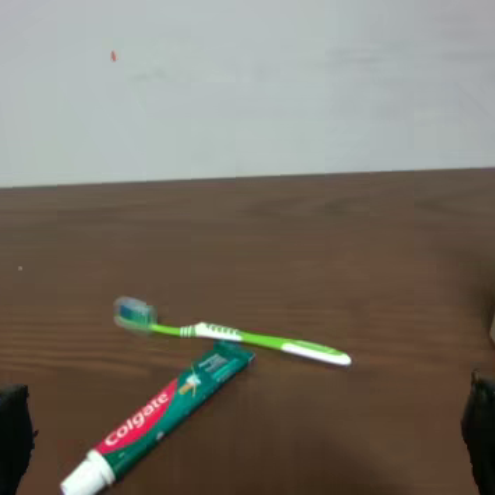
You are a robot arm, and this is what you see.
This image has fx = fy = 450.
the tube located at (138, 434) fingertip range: 19.9 cm
